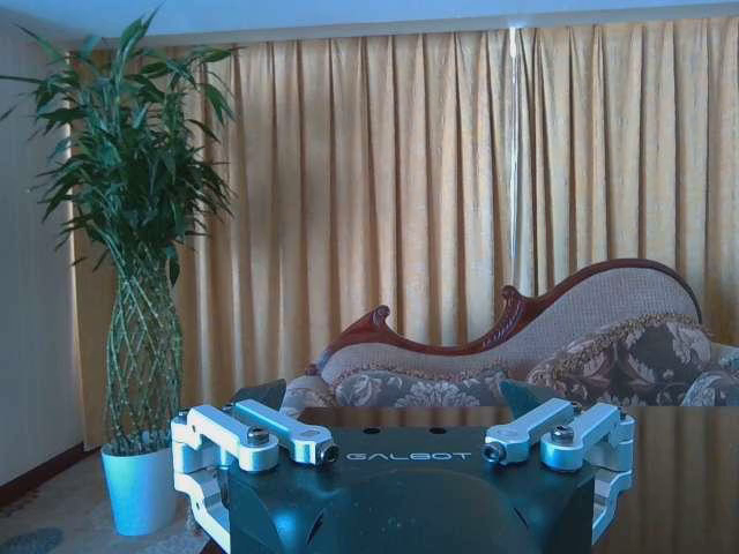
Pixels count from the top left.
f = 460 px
* **camera proximity pixel (532, 315) vs pixel (561, 165):** Pixel (532, 315)
* **pixel (694, 120) → pixel (472, 255) length:** 1.41 m
* **true distance pixel (286, 36) to pixel (532, 315):** 1.97 m
* **viewer distance to pixel (310, 149):** 2.55 m
* **pixel (694, 120) depth:** 2.45 m
* **pixel (561, 165) to pixel (381, 237) dist:** 1.07 m
